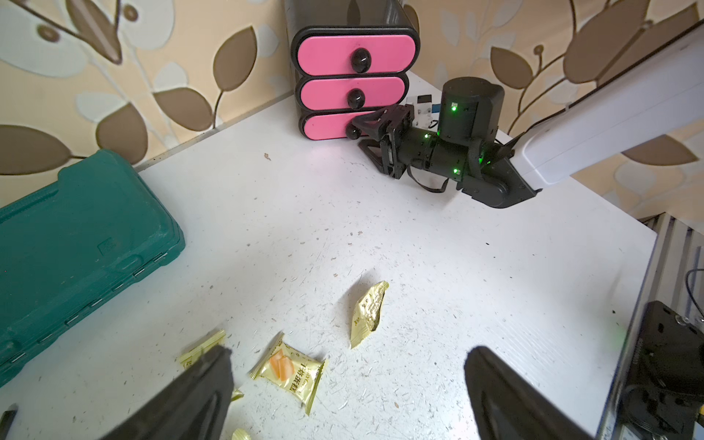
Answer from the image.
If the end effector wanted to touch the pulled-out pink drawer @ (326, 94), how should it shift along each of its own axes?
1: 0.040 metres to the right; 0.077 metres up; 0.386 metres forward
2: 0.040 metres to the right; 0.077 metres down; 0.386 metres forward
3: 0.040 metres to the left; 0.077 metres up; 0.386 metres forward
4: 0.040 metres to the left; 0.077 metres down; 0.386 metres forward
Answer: 3
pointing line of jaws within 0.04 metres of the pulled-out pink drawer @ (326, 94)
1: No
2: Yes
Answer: 1
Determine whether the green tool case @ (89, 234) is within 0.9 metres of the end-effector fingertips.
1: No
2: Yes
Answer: 2
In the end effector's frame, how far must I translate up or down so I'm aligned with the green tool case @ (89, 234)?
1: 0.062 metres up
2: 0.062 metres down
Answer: 2
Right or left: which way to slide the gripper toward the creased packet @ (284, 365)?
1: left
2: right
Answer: 1
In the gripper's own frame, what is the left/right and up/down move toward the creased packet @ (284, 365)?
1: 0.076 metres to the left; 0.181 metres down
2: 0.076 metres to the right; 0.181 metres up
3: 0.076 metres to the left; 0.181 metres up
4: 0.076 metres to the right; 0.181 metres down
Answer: 1
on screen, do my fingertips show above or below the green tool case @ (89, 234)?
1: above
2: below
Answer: 2
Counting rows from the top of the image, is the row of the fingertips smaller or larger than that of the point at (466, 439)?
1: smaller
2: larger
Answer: 1
